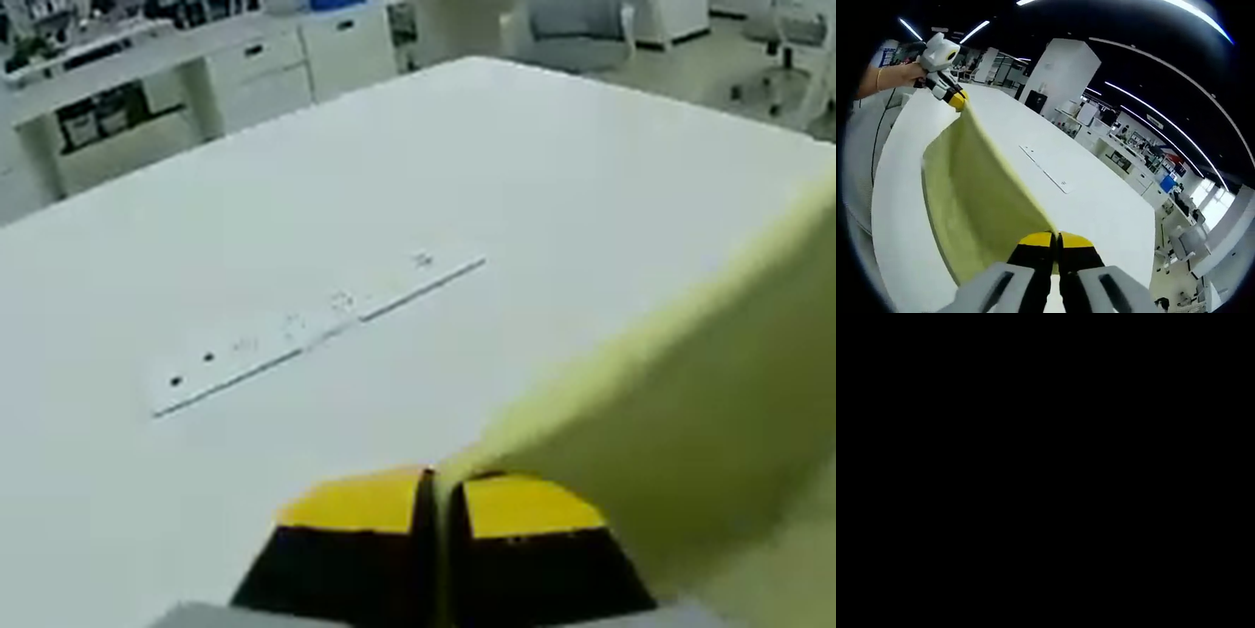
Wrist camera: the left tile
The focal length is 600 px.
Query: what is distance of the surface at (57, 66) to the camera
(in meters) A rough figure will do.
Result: 3.73 m
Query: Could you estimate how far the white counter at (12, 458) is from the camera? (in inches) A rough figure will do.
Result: 15 in
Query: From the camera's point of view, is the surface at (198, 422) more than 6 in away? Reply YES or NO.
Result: YES
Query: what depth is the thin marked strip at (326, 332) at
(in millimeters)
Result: 455 mm
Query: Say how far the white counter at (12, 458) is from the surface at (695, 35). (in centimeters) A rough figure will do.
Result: 502 cm
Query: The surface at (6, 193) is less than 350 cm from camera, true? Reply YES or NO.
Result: YES
